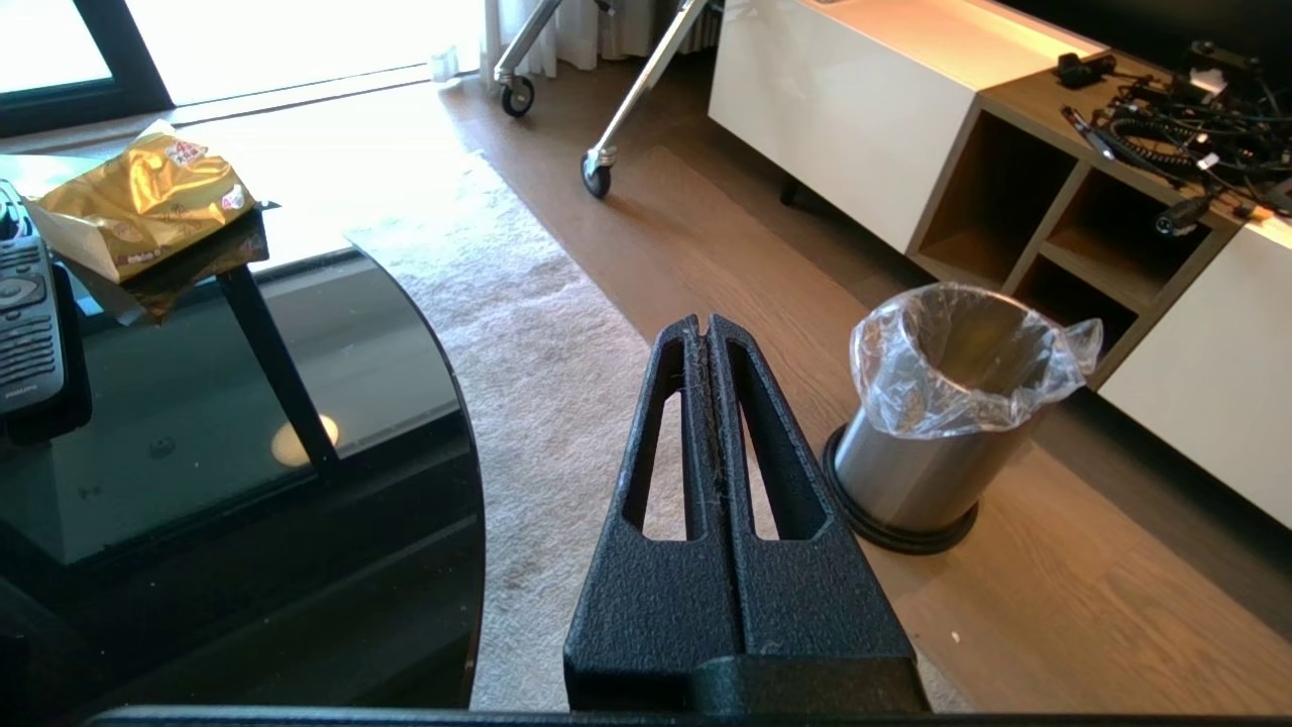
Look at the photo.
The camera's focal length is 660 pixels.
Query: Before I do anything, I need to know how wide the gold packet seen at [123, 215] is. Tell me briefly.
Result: 8.3 cm wide.
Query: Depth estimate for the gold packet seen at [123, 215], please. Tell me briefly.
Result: About 50.7 cm.
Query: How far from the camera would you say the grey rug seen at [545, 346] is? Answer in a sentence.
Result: That's 114.0 cm.
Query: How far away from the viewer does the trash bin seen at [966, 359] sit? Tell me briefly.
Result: About 86.8 cm.
